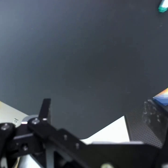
[request] how far apart the spot at (x=155, y=17) and the spot at (x=126, y=42)
Report lengths in meters. Just the number.
[reply] 0.092
[request] From the camera, how far is the spot at (x=150, y=36) in meters? Just the number.
[reply] 0.491
[request] How much farther than the spot at (x=4, y=130) is the spot at (x=144, y=81) from the camera in meters? Just the number.
[reply] 0.495
[request] How much distance lies between the spot at (x=4, y=130) and the spot at (x=144, y=81), point to point in meters? Just the number.
[reply] 0.555
[request] Estimate depth: the spot at (x=126, y=42). Report lengths in meters. Just the number.
[reply] 0.503
[request] Need depth of the spot at (x=155, y=17) from the camera. Report lengths in meters. Just the number.
[reply] 0.459
[request] How far does the spot at (x=47, y=78) sit from the spot at (x=105, y=147) in meters? Just the number.
[reply] 0.517
[request] Is the spot at (x=105, y=147) farther from the camera than the spot at (x=47, y=78), or is it the other way around?
[reply] spot at (x=47, y=78)
